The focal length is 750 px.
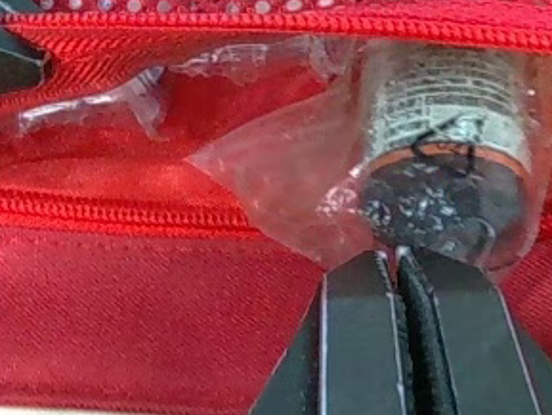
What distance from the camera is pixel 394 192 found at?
0.333 ft

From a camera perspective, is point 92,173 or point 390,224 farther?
point 92,173

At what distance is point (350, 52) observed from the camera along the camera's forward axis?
0.393 ft

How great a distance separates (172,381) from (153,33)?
0.179 ft

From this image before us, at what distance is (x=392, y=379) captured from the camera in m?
0.07

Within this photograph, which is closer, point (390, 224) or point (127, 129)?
point (390, 224)

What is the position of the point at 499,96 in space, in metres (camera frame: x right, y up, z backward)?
(0.031, 0.015, -0.102)

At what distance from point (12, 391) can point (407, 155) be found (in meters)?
0.08

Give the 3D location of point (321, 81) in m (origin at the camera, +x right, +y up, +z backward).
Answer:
(0.008, 0.021, -0.126)

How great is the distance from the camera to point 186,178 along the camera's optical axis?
0.431 ft

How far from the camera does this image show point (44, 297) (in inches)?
5.15

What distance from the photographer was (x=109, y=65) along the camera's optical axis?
0.400ft

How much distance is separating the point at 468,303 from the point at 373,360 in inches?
0.53

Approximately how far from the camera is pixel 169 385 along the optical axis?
4.73 inches

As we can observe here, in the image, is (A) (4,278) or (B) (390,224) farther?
(A) (4,278)

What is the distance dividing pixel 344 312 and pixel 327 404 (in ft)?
0.04

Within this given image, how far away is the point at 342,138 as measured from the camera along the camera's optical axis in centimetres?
11.0
